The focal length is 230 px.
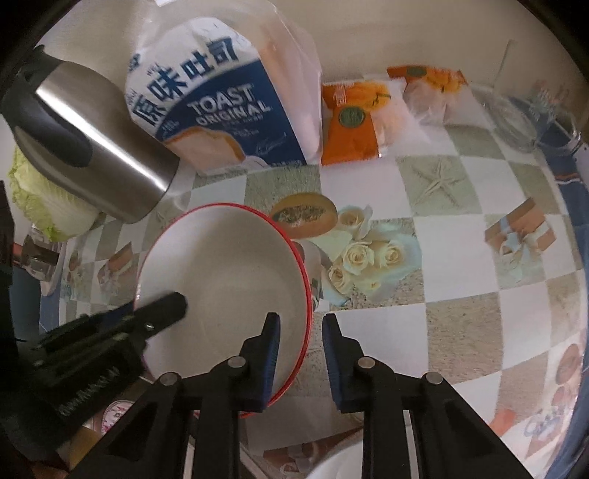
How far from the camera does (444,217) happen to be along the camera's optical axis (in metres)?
0.142

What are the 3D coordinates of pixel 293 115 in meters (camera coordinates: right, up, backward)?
(-0.003, 0.093, -0.124)

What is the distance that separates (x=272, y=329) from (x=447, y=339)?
11.6 cm

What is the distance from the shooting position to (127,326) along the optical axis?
3.65 inches

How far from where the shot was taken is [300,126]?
0.135 meters

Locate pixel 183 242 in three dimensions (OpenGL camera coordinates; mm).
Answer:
(-70, 11, -125)

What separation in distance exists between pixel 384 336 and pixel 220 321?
11.3 centimetres

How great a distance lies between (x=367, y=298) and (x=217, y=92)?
0.526 ft

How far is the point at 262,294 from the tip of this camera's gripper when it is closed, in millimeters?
33

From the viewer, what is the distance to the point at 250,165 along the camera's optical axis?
17.9 cm

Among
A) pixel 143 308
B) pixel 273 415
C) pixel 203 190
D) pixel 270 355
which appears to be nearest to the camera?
pixel 270 355

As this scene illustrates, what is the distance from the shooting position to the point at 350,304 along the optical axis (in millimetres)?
144

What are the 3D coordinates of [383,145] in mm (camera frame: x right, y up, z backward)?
(66, 88, -149)

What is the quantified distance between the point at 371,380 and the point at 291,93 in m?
0.149

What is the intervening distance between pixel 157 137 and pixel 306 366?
20.3 cm

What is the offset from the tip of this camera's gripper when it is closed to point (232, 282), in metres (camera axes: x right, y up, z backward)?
(-0.046, 0.021, -0.021)

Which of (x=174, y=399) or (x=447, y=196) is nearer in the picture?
(x=174, y=399)

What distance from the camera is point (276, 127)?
0.431 feet

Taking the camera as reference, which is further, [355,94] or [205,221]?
[355,94]

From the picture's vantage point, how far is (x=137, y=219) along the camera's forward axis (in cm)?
22.1

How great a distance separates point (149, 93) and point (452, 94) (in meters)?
0.245

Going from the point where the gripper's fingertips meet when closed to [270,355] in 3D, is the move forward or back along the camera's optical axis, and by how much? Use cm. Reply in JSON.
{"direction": "back", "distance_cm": 4.5}

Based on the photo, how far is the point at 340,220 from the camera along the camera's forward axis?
0.160 metres

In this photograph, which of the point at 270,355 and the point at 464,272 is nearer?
the point at 270,355

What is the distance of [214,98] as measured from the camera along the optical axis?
0.104 metres

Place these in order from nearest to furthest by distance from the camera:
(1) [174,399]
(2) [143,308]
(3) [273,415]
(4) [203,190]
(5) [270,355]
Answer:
(1) [174,399] < (5) [270,355] < (2) [143,308] < (3) [273,415] < (4) [203,190]

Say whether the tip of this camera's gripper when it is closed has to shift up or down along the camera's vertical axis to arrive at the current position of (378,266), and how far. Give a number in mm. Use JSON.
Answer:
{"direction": "up", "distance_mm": 32}
